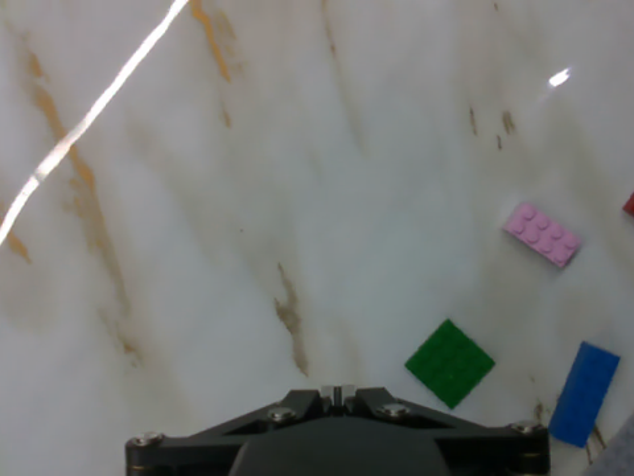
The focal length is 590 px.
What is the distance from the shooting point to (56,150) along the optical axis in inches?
11.97

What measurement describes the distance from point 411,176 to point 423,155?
0.039 feet

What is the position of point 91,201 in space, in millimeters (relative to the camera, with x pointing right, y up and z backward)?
(-112, 18, -304)

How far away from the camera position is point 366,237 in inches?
11.67

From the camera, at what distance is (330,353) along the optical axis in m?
0.30

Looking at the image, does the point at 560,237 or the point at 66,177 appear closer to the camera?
the point at 560,237

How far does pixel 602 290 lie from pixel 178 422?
222mm

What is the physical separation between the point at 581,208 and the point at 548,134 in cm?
4.0

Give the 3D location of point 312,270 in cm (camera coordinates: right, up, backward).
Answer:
(-0.2, -1.6, -29.9)

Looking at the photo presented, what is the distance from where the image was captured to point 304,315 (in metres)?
0.30

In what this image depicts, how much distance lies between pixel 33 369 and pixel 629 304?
30.0cm

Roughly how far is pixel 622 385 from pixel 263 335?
18.2 cm

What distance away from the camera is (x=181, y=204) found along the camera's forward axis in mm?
302

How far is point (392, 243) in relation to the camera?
0.970 feet

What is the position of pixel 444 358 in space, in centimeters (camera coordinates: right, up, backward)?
(6.3, -6.0, -29.4)

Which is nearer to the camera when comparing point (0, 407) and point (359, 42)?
point (359, 42)

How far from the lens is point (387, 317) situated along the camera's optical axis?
29.8 cm

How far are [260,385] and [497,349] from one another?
12.0cm

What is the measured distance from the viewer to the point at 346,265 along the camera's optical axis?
0.30 m

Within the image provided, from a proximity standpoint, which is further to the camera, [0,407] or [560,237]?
[0,407]

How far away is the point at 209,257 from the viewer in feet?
0.99
